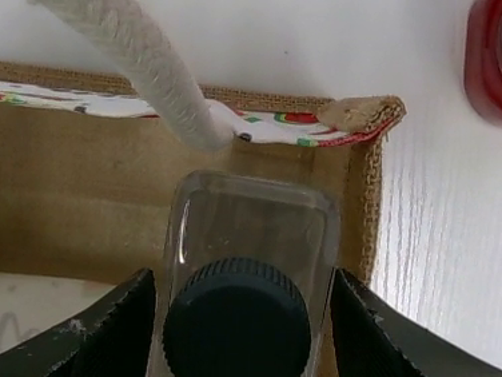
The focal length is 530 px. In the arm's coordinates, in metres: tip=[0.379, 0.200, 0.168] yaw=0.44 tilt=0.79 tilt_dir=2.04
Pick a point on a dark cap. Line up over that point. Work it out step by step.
Dark cap: pixel (236, 324)
Where the gripper would land: (240, 276)
Offset right in the image ≈ 0.001 m
Offset up in the image ≈ -0.005 m
Image right, in the arm's axes = (cos(yaw), sin(yaw)) = (cos(0.44), sin(0.44)) = (0.905, 0.426)
Image up, in the arm's axes = (-sin(yaw), cos(yaw)) = (-0.426, 0.905)
Move = offset right × image right + offset up × image up = 0.001 × (0.905, 0.426) + (-0.005) × (-0.426, 0.905) = (0.003, -0.004) m
New position = tip + move = (0.379, 0.200) + (0.003, -0.004) = (0.382, 0.196) m
Distance to move = √(0.003² + (-0.004)²) = 0.005 m
Lined up to begin with (within 0.02 m)? 0.005 < 0.02, so yes
